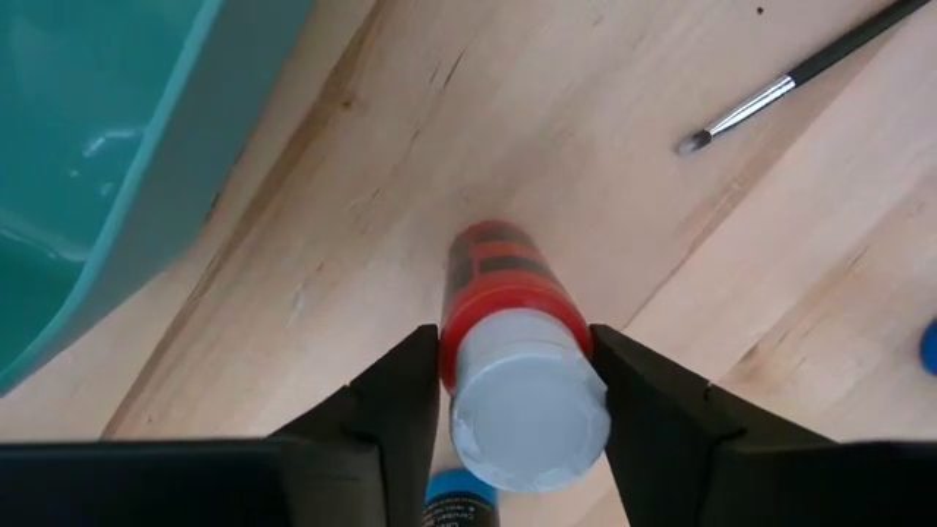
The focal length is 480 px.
For the white cap at [532, 422] to get to the teal bin at [138, 78], it must be dragged across the image to the left.
Against the white cap at [532, 422], in depth from the camera, the teal bin at [138, 78] is farther.
The way the teal bin at [138, 78] must go, vertically in the frame, to land at the white cap at [532, 422] is down.
